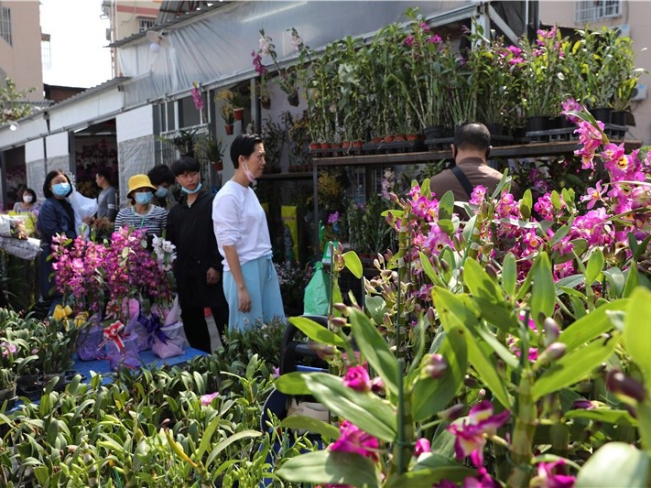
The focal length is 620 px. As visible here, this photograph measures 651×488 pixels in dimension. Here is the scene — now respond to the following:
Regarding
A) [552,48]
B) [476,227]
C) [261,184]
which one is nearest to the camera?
[476,227]

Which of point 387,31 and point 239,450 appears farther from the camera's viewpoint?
point 387,31

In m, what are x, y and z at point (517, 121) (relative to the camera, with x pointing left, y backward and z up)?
(-1.27, -4.04, 0.81)

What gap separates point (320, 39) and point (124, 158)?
4530 millimetres

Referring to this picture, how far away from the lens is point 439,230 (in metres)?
0.93

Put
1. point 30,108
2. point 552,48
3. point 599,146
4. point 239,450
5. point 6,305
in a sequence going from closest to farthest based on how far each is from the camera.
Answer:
point 599,146 < point 239,450 < point 552,48 < point 6,305 < point 30,108

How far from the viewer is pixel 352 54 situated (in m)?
4.46

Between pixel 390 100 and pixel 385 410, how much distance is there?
13.1ft

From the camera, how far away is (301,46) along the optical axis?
18.4 feet

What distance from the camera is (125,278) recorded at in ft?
12.3

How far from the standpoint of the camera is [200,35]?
7374 mm

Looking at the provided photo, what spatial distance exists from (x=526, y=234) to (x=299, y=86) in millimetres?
5887

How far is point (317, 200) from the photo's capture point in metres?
5.00

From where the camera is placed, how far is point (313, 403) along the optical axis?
1.32m

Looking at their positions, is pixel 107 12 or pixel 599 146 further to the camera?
pixel 107 12

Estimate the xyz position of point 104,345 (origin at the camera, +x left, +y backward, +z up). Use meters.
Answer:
(1.32, -3.70, -0.61)

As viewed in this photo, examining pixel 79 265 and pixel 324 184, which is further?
pixel 324 184

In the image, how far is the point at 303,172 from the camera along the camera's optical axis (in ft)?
21.4

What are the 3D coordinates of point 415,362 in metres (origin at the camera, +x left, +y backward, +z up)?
(-0.08, -0.58, -0.11)

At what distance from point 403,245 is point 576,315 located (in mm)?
336

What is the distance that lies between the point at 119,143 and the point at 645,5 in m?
8.36

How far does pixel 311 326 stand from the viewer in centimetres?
67

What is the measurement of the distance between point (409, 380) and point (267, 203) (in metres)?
6.65
